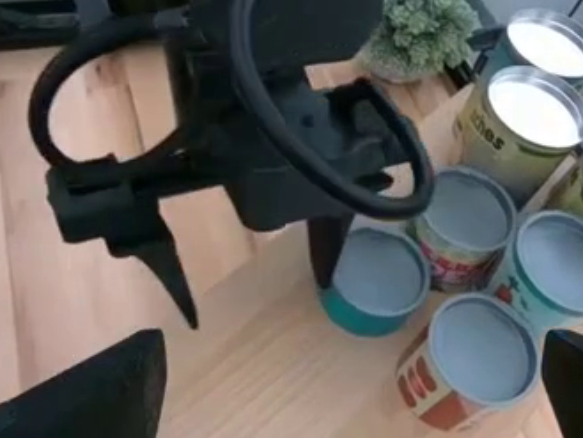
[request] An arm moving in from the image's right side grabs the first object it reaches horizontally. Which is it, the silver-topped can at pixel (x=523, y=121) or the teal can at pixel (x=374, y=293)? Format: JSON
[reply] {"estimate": "the silver-topped can"}
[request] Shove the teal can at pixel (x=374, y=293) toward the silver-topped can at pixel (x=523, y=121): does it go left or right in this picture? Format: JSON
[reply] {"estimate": "right"}
